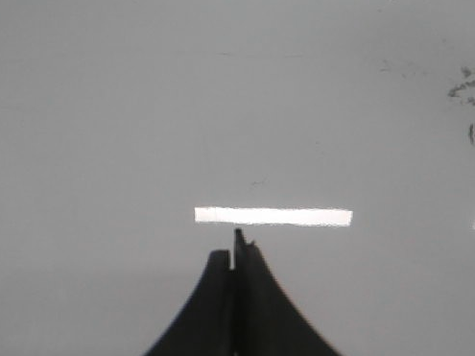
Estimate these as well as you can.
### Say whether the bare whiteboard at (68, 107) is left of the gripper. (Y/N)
Y.

